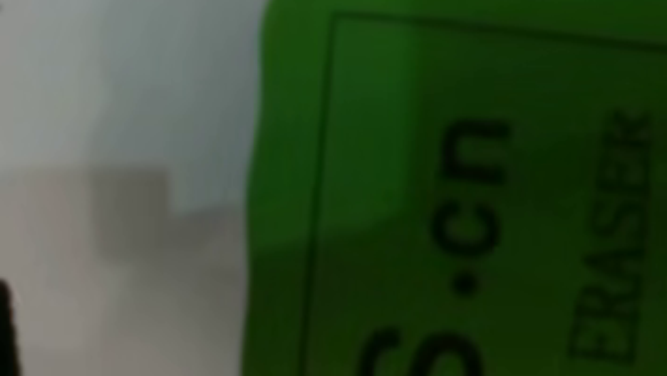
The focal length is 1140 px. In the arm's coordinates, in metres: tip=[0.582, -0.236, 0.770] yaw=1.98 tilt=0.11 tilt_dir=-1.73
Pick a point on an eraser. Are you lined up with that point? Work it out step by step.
Eraser: pixel (564, 243)
Spot straight below the gripper: (402, 309)
Gap right in the image ≈ 0.017 m
Gap up in the image ≈ 0.009 m
Image right, in the arm's axes = (cos(yaw), sin(yaw)) = (cos(1.98), sin(1.98)) = (-0.398, 0.917)
Image up, in the arm's axes = (-sin(yaw), cos(yaw)) = (-0.917, -0.398)
Move = gap right * image right + gap up * image up = 0.017 * (-0.398, 0.917) + 0.009 * (-0.917, -0.398) = (-0.015, 0.012) m
New position = tip + move = (0.582, -0.236) + (-0.015, 0.012) = (0.567, -0.224) m
Length of the move = sqrt((-0.015)^2 + 0.012^2) = 0.019 m
Lined up (within 0.02 m)? 0.019 < 0.02, so yes
